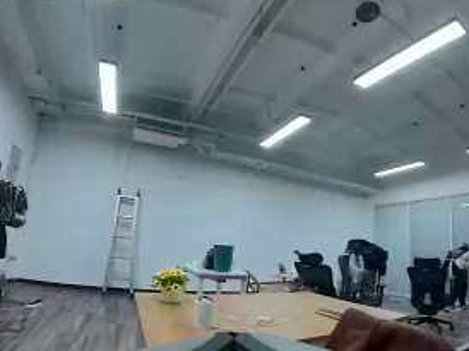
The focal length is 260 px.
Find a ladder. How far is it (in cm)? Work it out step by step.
Location: (127, 206)
Opposite edges: (119, 281), (125, 195)
Apparent span = sqrt((125 - 119)**2 + (281 - 195)**2) = 86 px
True span ~ 155.2 cm
Distance from the camera = focal length * true span / apparent span = 260 * 155.2 / 86 = 469.2 cm
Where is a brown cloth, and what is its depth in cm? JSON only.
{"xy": [363, 338], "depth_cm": 16.8}
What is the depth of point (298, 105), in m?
4.400
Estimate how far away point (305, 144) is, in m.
5.750
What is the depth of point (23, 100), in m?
3.193
